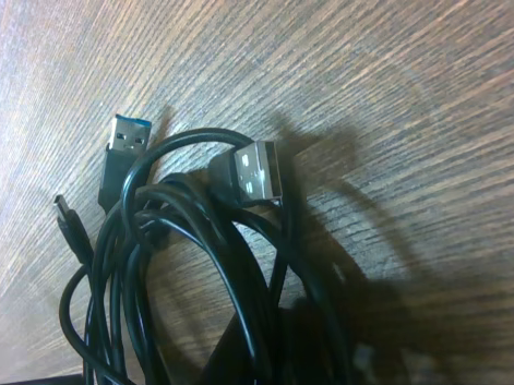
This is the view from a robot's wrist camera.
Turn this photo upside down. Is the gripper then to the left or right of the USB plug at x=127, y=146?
left
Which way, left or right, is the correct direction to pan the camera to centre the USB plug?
left
